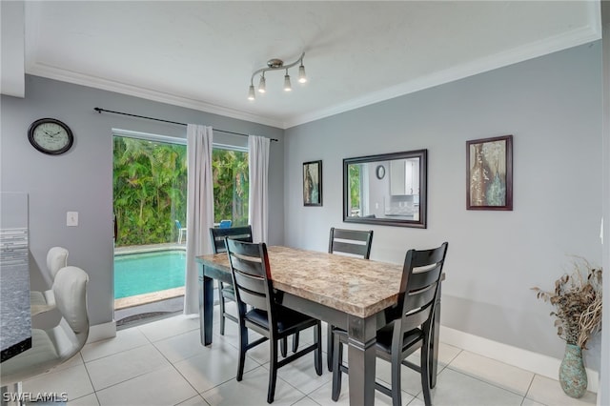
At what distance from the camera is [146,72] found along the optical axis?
266 centimetres

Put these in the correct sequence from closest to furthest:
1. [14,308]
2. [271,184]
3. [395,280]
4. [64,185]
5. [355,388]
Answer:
[14,308] < [355,388] < [395,280] < [64,185] < [271,184]

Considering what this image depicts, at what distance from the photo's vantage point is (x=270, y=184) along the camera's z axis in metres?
4.23

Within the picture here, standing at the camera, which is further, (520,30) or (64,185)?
(64,185)

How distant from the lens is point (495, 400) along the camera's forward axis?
1.92 meters

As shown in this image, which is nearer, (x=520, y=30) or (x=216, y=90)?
(x=520, y=30)

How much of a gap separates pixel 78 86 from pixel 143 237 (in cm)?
159

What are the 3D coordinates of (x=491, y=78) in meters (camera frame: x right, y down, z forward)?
(1.53, -1.02, 2.41)

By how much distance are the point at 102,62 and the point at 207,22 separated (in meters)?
1.18

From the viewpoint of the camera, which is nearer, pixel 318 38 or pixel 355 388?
pixel 355 388

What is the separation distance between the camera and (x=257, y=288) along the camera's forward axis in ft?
6.04

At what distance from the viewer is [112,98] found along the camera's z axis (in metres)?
2.89

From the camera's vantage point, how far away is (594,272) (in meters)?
1.94

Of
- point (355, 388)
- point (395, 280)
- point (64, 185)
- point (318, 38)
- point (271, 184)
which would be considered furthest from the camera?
point (271, 184)

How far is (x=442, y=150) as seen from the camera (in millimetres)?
2705

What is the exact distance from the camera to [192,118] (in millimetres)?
3434

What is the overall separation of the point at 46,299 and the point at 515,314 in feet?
11.3

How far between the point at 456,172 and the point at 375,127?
1017 millimetres

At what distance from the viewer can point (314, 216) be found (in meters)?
3.94

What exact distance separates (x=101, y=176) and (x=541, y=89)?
3.81m

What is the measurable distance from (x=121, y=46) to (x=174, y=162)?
56.9 inches

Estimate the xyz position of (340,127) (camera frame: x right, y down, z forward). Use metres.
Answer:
(0.44, -0.93, 3.60)

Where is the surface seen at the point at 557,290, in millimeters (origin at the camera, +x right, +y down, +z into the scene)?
(1770, 612, 2068)
